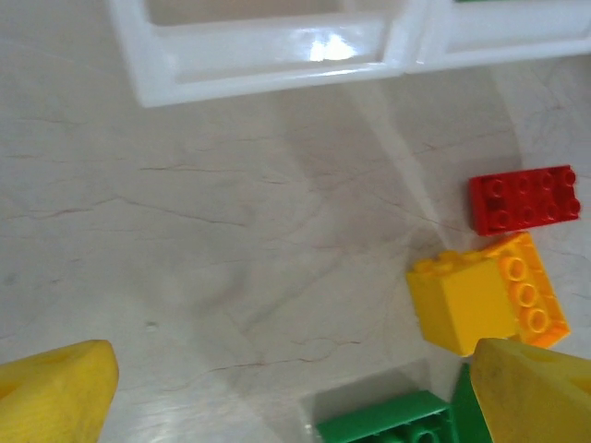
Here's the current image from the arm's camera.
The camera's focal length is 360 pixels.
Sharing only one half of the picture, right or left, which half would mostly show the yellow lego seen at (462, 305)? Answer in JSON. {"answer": "right"}
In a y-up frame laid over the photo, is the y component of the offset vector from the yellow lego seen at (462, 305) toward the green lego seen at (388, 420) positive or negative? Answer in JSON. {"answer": "negative"}
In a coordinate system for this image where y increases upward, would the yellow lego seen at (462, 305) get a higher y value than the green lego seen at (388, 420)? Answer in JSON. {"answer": "yes"}
